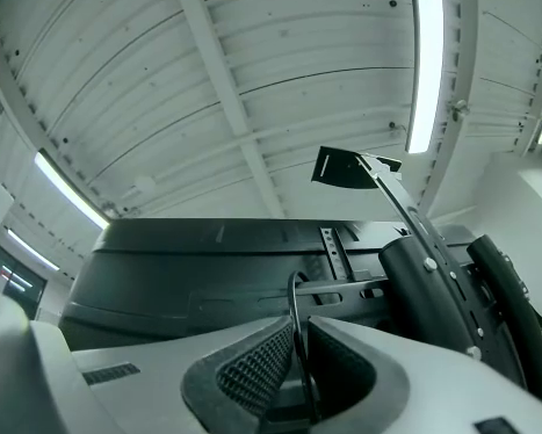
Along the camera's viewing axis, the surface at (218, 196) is 1.82 m out.
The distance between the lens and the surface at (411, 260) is 0.13 m.
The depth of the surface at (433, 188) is 1.64 m.
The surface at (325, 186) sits 1.77 m from the camera.
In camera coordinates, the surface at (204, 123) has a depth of 1.30 m.
